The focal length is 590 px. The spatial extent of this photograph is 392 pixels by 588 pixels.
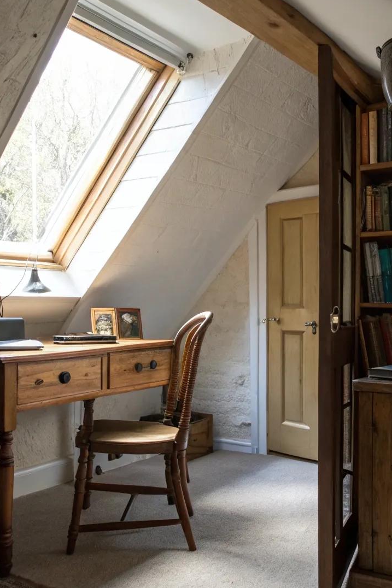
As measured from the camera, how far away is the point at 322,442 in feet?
6.10

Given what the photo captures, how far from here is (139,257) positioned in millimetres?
3346

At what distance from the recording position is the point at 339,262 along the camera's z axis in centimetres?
202

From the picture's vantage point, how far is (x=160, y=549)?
237 centimetres

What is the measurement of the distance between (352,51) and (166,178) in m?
1.11

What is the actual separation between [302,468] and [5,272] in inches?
80.3

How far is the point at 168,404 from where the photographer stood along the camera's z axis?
9.31 ft

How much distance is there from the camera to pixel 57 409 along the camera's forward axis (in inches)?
130

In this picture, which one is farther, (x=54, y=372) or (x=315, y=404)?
(x=315, y=404)

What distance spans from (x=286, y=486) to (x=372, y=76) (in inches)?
83.1

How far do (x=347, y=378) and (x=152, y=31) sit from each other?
5.90ft

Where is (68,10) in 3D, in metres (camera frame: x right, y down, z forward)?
(-0.45, -1.00, 2.09)

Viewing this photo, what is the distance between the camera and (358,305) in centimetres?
248

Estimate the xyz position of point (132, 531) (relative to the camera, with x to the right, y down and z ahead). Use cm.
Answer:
(-28, 103, 258)

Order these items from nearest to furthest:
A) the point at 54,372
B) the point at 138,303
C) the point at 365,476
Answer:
1. the point at 365,476
2. the point at 54,372
3. the point at 138,303

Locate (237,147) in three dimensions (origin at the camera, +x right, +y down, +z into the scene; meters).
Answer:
(0.23, -0.80, 3.23)

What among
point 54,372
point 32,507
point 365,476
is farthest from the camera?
point 32,507

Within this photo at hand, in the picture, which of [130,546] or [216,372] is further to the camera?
[216,372]

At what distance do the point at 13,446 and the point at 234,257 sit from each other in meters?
1.86

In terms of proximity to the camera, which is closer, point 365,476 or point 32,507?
point 365,476

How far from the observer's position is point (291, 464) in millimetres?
3631

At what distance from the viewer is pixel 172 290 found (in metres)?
3.87

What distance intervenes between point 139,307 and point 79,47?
1502 mm
